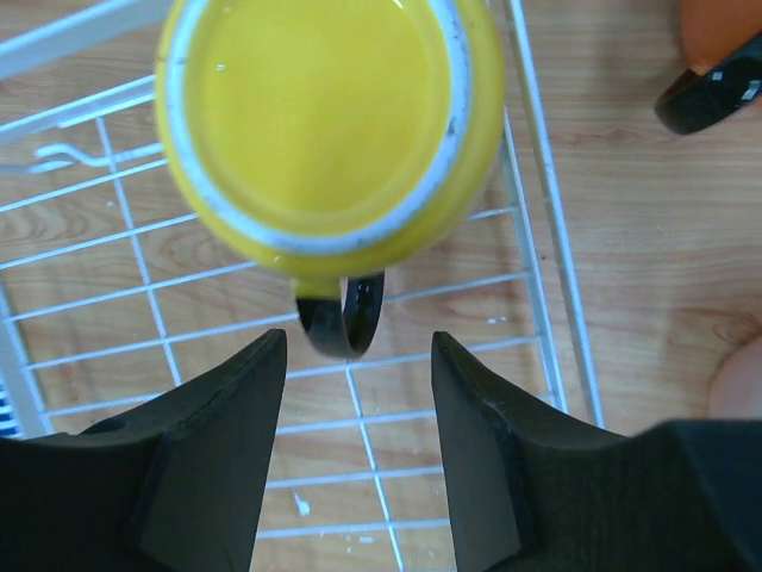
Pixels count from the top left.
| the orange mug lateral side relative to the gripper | Right. |
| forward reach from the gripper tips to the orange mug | 50 millimeters. |
